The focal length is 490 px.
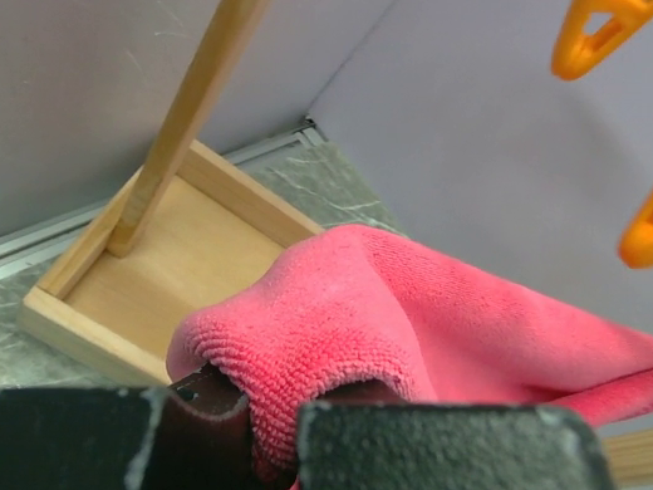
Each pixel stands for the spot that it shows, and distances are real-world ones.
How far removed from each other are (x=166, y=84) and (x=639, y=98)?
468 millimetres

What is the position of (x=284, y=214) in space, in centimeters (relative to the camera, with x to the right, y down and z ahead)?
(-4.6, -3.3, 53.1)

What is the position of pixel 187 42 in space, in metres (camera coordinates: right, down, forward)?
(-0.111, -0.161, 0.388)

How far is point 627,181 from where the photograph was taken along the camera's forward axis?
54.0cm

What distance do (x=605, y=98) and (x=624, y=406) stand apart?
0.43 meters

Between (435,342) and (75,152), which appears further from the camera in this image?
(75,152)

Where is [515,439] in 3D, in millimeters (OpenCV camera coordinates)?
(12, 12, 32)

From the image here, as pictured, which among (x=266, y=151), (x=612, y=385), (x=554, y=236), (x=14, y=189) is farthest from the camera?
(x=266, y=151)

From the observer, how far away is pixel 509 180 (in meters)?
0.61

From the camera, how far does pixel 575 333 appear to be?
0.623ft

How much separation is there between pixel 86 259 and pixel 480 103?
472 mm

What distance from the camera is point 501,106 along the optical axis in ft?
1.92

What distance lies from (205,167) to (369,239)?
408 millimetres

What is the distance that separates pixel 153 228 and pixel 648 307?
1.840 feet

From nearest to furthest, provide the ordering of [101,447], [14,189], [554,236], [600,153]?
1. [101,447]
2. [14,189]
3. [600,153]
4. [554,236]

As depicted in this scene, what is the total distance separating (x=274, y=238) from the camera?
55.6cm

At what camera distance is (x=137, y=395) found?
33 millimetres

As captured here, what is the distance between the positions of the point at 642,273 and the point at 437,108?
31.0cm

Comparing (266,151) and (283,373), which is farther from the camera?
(266,151)

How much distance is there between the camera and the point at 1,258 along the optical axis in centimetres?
41.1

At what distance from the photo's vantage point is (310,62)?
599 millimetres

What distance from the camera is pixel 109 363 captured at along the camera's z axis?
1.238 ft

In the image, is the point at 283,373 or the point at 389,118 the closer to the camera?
the point at 283,373
